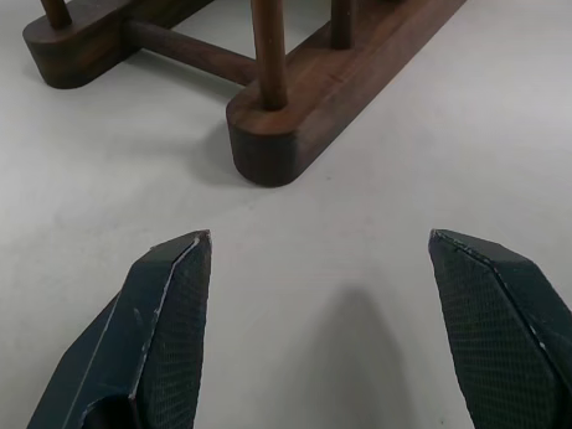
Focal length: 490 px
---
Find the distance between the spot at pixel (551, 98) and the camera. 6 inches
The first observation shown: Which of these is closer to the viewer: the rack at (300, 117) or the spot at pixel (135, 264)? the spot at pixel (135, 264)
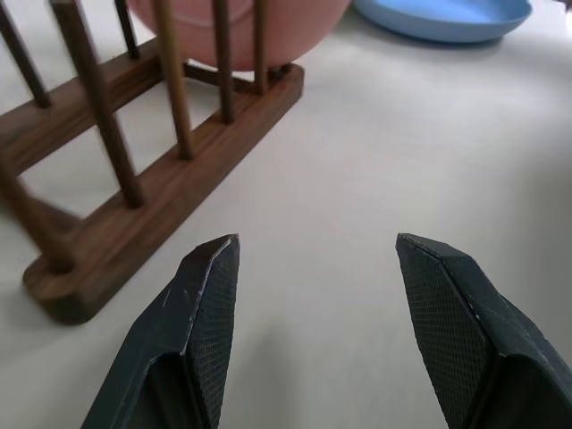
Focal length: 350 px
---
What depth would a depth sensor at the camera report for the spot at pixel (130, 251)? 5 inches
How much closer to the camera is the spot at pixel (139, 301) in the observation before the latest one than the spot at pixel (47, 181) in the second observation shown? 4 inches
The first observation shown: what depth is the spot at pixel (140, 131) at 6 inches
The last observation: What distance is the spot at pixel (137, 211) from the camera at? 6 inches
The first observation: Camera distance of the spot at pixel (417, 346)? 4 inches
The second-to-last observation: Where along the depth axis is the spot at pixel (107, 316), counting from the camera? 3 inches
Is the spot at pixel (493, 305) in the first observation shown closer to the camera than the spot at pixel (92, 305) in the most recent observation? yes
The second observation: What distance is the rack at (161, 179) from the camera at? 6 inches
